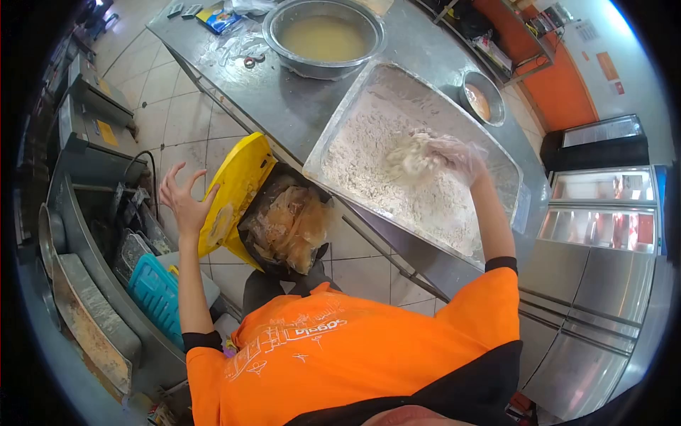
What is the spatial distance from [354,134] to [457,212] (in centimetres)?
36.8

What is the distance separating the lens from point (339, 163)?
45.6 cm

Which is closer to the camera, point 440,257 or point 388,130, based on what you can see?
point 388,130

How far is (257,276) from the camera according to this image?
79.7 centimetres

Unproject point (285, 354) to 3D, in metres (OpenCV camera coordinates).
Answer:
(-0.079, 0.176, 0.225)

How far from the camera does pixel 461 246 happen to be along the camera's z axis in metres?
0.566

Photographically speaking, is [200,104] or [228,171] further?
[200,104]

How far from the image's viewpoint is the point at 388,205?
0.477m

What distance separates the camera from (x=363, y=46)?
0.494 m

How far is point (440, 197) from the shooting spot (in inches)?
22.31

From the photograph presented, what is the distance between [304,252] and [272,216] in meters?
0.181

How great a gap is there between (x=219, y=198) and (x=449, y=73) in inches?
32.34

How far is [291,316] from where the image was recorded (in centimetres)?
38.8

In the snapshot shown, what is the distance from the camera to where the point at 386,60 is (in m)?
0.384

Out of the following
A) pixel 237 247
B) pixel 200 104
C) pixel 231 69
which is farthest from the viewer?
pixel 200 104

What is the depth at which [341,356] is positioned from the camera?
220 mm

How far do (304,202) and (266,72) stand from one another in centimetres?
48.2

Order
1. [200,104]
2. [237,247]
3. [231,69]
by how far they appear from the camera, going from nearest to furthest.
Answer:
[231,69], [237,247], [200,104]

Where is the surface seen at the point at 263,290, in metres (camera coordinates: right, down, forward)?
(-0.327, 0.297, 0.765)

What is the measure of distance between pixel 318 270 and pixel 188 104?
1356 millimetres

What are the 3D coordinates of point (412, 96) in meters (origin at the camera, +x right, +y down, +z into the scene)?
(0.158, -0.288, 0.465)

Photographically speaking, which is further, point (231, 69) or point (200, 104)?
point (200, 104)

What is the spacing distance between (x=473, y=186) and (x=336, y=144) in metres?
0.297
